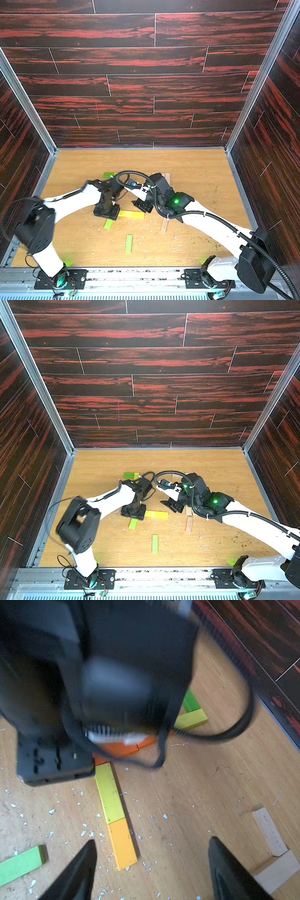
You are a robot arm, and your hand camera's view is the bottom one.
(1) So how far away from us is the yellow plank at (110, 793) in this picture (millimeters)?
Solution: 279 millimeters.
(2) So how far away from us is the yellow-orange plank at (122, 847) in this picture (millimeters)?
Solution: 254 millimeters.
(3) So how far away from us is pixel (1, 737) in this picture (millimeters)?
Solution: 285 millimeters.
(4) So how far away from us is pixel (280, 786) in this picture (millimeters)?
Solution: 383 millimeters.
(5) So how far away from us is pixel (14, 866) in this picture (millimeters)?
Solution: 218 millimeters.
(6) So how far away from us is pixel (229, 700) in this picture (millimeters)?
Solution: 456 millimeters.
